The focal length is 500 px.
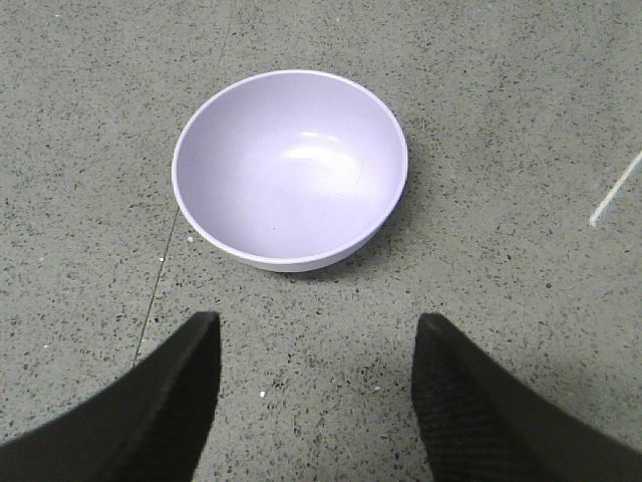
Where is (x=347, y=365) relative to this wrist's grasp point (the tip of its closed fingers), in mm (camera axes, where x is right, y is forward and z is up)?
(15, 163, -50)

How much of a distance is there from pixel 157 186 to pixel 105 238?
4.9 cm

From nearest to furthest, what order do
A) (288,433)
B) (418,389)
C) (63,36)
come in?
(418,389)
(288,433)
(63,36)

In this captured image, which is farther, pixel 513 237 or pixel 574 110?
pixel 574 110

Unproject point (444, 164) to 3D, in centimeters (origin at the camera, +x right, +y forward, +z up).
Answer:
(8.7, 35.0, 4.3)

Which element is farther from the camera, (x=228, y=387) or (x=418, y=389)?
(x=228, y=387)

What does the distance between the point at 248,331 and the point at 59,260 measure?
0.135 m

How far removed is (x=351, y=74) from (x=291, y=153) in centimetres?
10.0

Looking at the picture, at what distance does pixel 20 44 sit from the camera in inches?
16.89

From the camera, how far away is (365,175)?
1.045ft

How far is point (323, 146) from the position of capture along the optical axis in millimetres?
337

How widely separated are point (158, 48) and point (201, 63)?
4.3cm

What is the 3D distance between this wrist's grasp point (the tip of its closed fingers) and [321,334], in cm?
17.5

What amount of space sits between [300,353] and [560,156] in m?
0.226

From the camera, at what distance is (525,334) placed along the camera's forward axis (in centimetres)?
28.9

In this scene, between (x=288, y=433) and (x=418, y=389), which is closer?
(x=418, y=389)

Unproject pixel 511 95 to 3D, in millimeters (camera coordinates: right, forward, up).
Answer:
(144, 380, 98)

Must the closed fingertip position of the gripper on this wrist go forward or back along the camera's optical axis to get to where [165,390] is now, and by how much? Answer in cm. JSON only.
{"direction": "back", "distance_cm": 3.9}

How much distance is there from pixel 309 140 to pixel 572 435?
28.5 centimetres

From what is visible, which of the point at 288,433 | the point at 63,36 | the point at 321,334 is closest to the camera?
the point at 288,433

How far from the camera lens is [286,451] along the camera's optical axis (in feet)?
0.862

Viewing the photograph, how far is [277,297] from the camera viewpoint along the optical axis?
30.4 cm

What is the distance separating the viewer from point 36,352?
29.4 cm

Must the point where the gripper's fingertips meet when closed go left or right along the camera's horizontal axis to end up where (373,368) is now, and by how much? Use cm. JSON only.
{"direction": "right", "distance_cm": 3.0}

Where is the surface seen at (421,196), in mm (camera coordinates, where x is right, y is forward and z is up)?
(68, 337, 19)

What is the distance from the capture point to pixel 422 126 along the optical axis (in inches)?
14.48

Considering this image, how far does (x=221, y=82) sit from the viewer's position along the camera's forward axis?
397 mm
